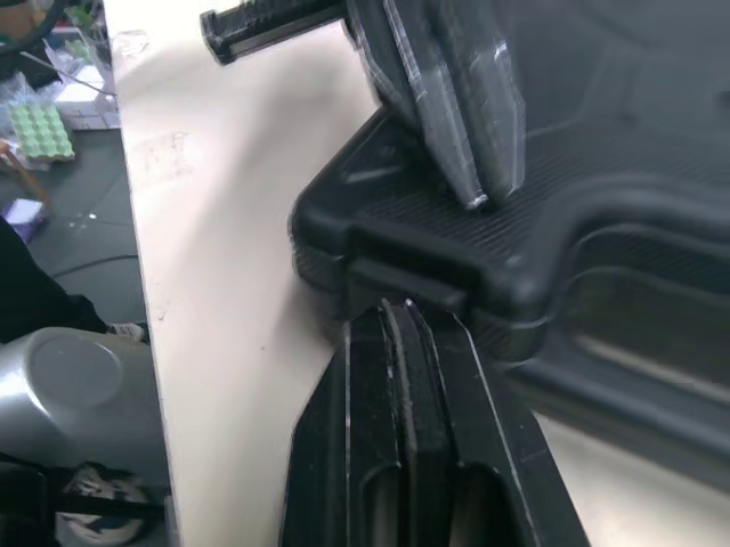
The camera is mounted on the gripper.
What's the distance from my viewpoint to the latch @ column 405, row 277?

Somewhere near 9.7 centimetres.

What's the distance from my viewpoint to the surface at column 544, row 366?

Somewhere near 9.2 centimetres.

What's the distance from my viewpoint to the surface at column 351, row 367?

Somewhere near 6.8 centimetres.

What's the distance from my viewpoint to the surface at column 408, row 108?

Somewhere near 9.8 centimetres.

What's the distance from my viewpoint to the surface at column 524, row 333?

Somewhere near 8.8 centimetres.

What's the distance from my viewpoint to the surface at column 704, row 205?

Somewhere near 8.9 centimetres.

